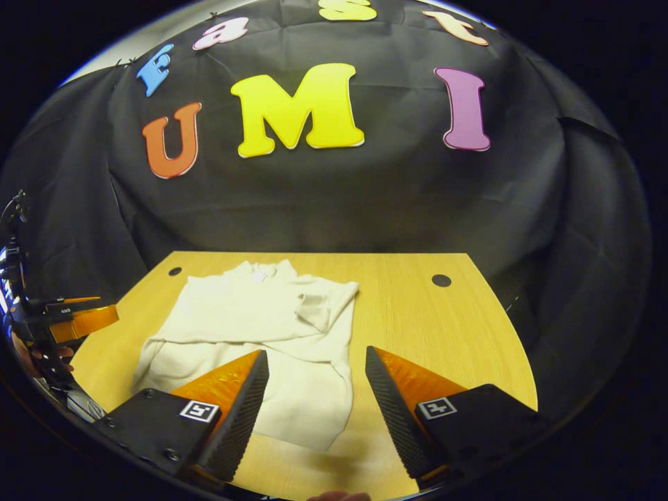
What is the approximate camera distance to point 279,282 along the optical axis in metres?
0.568

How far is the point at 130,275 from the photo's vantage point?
74.1cm

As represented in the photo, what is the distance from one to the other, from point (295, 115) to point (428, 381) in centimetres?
64.7

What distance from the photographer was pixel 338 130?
0.510 metres

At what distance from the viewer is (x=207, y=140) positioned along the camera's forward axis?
537 millimetres

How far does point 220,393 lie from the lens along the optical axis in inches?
3.09

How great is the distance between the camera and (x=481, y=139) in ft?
1.513

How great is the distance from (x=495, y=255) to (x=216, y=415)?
2.831ft

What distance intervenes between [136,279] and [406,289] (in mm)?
1167

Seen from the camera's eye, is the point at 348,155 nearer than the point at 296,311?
No

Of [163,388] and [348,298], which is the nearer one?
[163,388]

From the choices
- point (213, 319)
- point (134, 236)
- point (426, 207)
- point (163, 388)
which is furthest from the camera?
point (134, 236)

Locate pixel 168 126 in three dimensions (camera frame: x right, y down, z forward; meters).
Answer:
(-0.565, -0.501, 0.503)

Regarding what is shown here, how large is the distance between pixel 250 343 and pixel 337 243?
43.3cm

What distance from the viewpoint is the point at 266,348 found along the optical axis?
36.4cm

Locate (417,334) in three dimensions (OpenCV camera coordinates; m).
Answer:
(0.170, 0.187, 0.398)

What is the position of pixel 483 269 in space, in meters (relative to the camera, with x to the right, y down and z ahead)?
(0.550, 0.075, 0.691)

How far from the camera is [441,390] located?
8.1cm

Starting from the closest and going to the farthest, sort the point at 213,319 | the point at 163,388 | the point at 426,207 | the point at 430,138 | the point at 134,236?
the point at 163,388 → the point at 213,319 → the point at 430,138 → the point at 426,207 → the point at 134,236

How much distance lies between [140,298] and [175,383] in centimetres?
41.9

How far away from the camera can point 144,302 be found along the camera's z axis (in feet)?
1.586

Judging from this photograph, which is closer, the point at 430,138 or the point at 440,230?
the point at 430,138

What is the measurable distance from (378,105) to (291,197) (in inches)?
15.40
